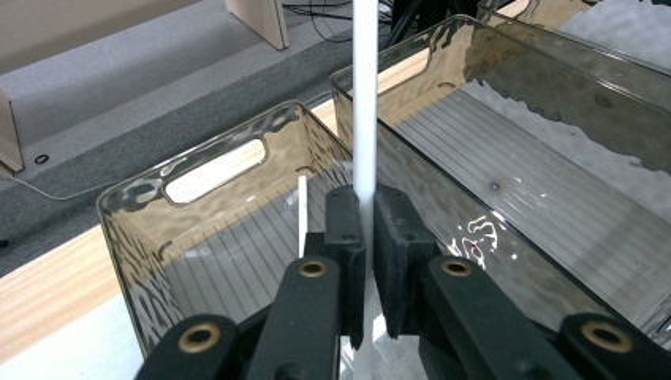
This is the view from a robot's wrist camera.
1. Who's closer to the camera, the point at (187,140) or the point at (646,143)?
The closer one is the point at (646,143).
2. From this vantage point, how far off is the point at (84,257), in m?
It's 0.30 metres away.
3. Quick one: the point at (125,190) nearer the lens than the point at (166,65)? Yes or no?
Yes
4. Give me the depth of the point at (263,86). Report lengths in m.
1.53 metres or so.
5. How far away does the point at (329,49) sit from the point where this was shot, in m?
1.66 metres.
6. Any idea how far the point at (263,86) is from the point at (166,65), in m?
I get 0.57 metres.
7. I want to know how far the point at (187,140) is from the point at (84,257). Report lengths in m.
It's about 1.15 metres.
